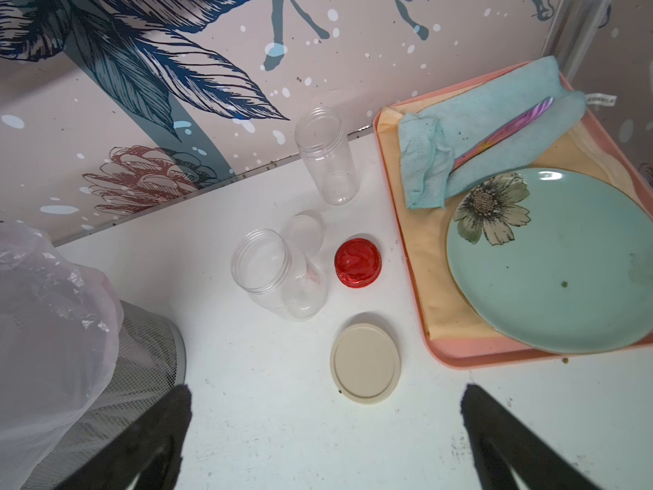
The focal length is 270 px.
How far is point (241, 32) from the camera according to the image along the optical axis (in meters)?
0.361

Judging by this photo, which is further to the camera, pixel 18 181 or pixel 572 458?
pixel 18 181

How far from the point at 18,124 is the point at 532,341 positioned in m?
0.731

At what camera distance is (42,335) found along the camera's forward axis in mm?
211

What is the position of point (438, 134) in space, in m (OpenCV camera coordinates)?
(0.161, -0.149, 0.397)

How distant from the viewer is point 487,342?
29.9cm

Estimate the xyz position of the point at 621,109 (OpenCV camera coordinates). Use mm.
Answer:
(399, -172, 373)

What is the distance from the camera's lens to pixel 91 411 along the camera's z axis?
10.67 inches

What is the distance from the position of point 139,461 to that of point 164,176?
55.8cm

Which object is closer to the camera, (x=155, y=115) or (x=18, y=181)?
(x=155, y=115)

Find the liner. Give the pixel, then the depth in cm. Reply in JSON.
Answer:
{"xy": [15, 297], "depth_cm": 20.5}

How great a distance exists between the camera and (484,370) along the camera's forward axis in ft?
0.962

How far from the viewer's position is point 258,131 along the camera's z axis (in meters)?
0.483

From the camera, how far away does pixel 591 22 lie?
1.229ft

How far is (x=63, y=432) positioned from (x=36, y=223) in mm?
570

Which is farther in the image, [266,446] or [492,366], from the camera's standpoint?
[266,446]

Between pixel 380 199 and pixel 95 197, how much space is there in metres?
0.561

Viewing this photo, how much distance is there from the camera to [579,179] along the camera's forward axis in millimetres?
318

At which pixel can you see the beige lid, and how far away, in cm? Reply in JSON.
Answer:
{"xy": [365, 362], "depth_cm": 31.7}
